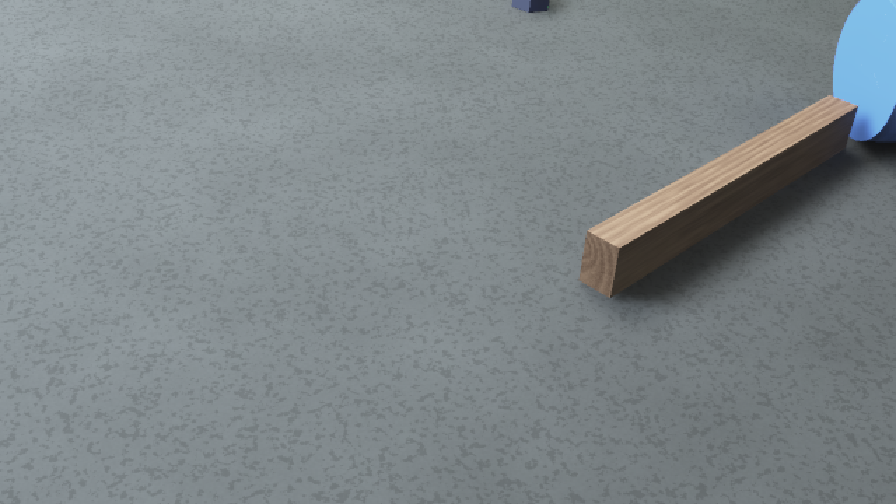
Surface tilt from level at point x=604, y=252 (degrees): 90°
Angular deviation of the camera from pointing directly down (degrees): 56°
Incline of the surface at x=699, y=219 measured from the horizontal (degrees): 90°
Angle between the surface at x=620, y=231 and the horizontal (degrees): 0°
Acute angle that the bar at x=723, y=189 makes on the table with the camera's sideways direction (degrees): 45°
